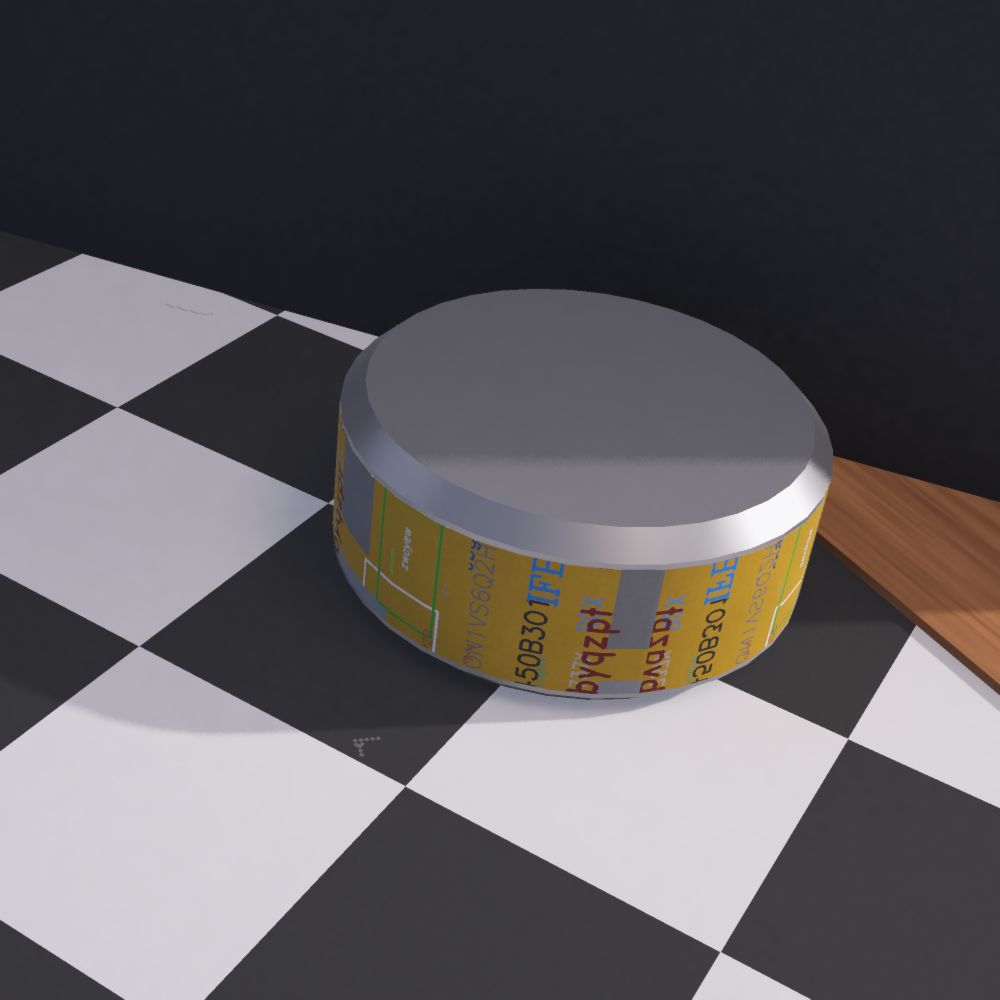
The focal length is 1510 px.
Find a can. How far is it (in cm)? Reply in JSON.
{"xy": [576, 492], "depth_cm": 23.3}
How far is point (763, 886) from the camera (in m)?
0.218
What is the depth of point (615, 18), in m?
0.282
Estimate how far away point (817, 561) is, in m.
0.285
